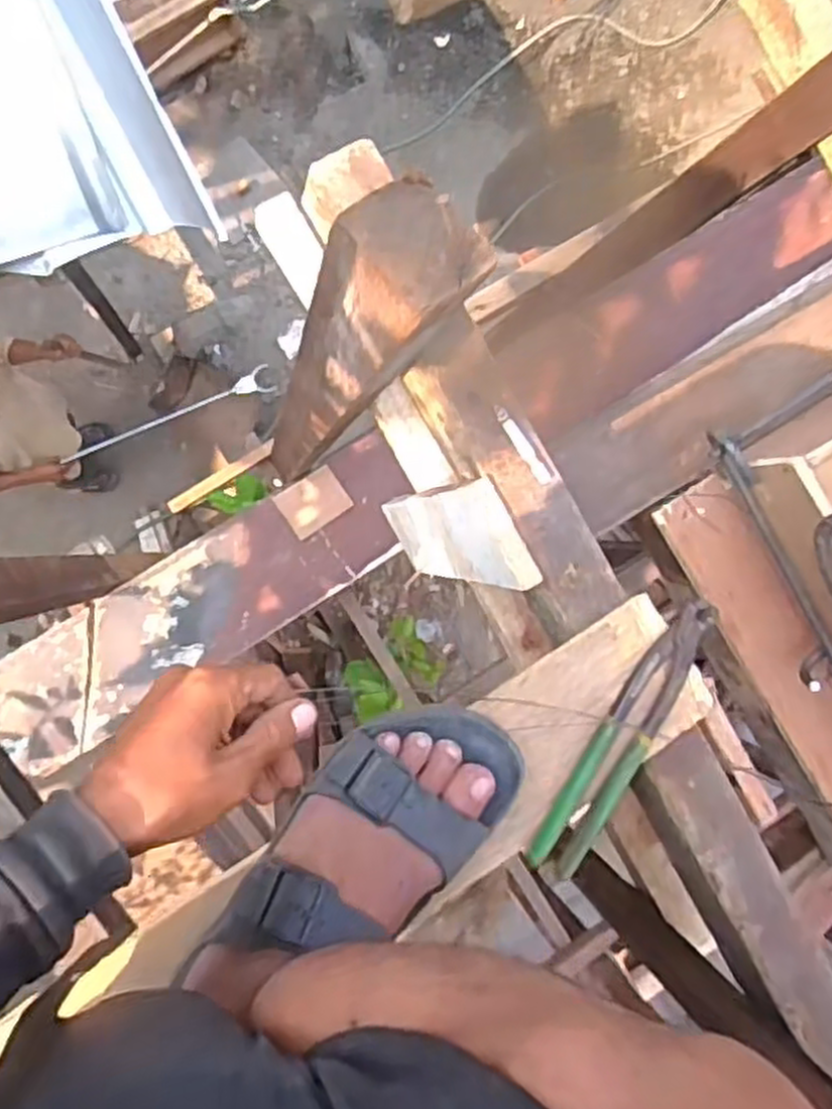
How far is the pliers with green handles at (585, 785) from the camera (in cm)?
56.9
